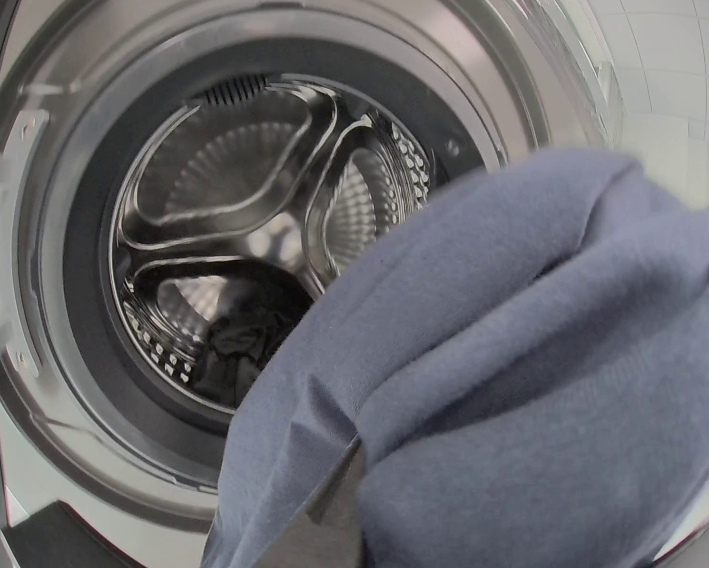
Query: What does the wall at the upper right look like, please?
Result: Pale and tiled
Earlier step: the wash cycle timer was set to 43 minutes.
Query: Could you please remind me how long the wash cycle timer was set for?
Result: The wash cycle timer was set to 43 minutes.
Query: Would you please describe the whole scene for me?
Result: A blue-grey piece of fabric is in front of an open front-loading washing machine. Inside the shiny metal drum there is a dark, crumpled item that looks like cloth. Part of a pale tiled wall can be seen at the upper right.
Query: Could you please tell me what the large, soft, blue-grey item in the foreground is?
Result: A piece of fabric or clothing
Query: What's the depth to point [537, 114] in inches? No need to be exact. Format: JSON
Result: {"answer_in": 6}
